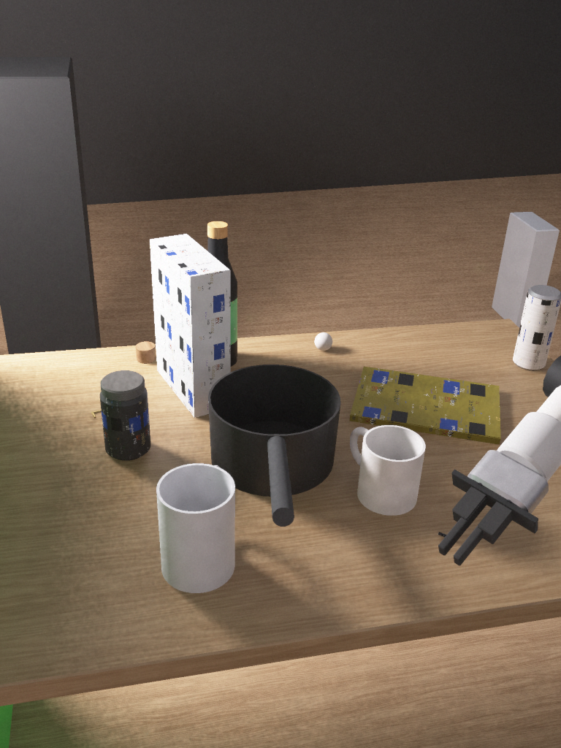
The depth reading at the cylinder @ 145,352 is 120.2 centimeters.
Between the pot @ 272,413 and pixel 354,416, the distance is 11.9 centimeters.
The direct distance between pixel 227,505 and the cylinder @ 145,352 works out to 49.9 centimeters.
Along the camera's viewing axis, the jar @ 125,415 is 95.0 centimeters out.
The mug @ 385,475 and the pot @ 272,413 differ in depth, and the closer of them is the mug.
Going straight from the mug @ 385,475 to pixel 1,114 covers 134.5 centimeters.
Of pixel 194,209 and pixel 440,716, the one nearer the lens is pixel 440,716.
